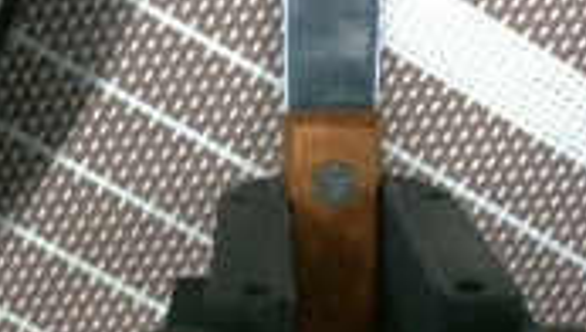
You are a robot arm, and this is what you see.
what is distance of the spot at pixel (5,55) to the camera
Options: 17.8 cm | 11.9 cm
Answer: 11.9 cm
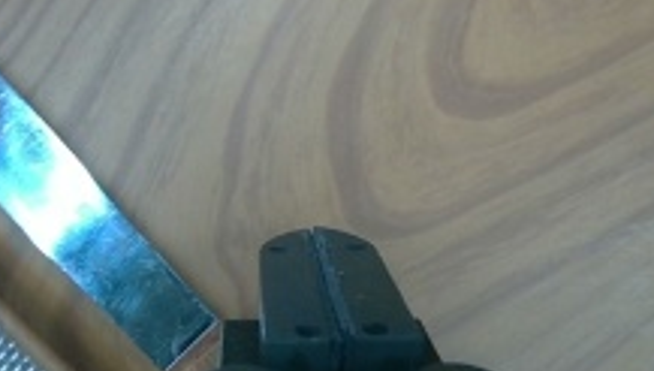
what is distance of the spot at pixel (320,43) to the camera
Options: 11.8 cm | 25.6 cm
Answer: 11.8 cm
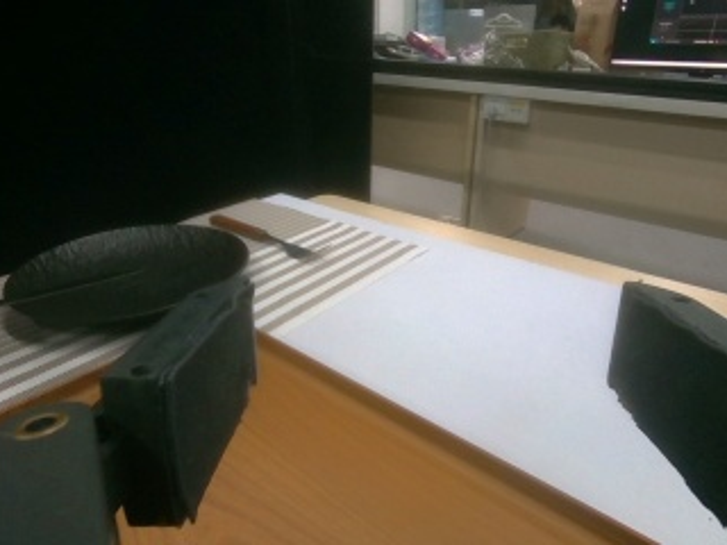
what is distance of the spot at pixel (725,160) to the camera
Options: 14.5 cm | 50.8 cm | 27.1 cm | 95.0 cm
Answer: 95.0 cm
